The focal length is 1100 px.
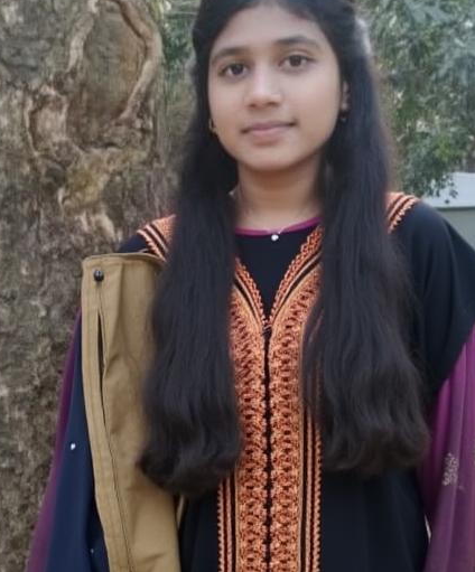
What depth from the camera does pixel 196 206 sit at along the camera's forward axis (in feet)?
5.74

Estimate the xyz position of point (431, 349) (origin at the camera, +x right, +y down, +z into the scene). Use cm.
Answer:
(29, 10, 170)

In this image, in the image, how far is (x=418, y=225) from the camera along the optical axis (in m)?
1.72

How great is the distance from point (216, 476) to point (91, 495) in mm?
192

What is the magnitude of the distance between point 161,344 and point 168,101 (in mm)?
711

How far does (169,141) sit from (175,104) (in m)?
0.35

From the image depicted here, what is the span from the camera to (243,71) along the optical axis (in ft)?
5.57

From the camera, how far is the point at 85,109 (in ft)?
5.80

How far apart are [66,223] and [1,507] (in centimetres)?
47

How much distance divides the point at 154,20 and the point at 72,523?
33.3 inches

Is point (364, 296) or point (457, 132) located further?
point (457, 132)

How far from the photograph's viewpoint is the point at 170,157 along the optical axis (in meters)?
1.94

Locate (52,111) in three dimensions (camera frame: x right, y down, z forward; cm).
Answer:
(-29, -28, 172)

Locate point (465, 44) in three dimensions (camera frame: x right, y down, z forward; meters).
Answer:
(1.14, -1.21, 5.48)

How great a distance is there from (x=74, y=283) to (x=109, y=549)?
425 mm

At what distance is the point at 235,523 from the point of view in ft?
5.49

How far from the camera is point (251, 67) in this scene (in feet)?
5.53

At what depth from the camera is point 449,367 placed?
66.2 inches

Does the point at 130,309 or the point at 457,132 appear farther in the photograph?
the point at 457,132

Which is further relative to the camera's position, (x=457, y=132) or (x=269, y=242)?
(x=457, y=132)

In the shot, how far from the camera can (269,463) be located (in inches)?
65.4
